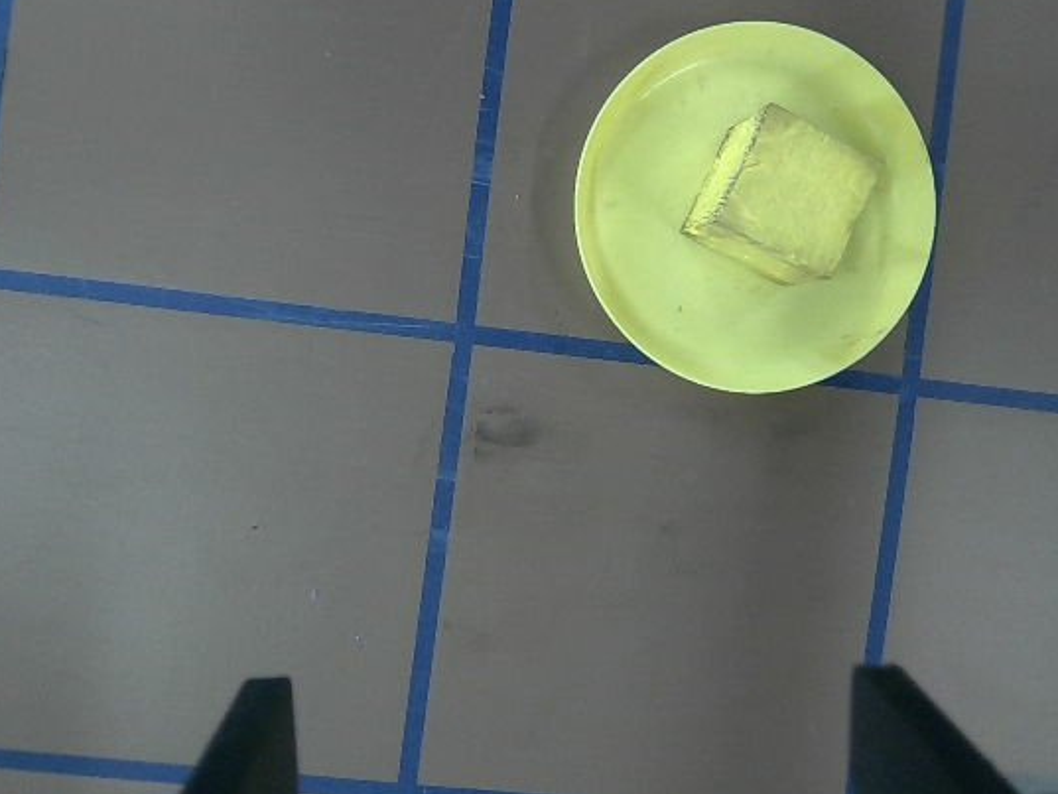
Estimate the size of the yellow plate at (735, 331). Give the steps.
Real size ≈ 18.4 cm
Opposite edges: (755, 22), (755, 391)
Size in pixels = 391 − 22 = 369 px
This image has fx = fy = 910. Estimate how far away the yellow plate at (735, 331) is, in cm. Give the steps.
Distance from the camera = focal length × real size / size in pixels = 910 × 18.4 / 369 = 45.4 cm
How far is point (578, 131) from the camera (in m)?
0.464
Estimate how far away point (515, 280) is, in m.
0.464
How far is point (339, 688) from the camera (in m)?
0.464
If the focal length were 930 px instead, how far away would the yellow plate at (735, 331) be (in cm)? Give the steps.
Distance from the camera = focal length × real size / size in pixels = 930 × 18.4 / 369 = 46.4 cm
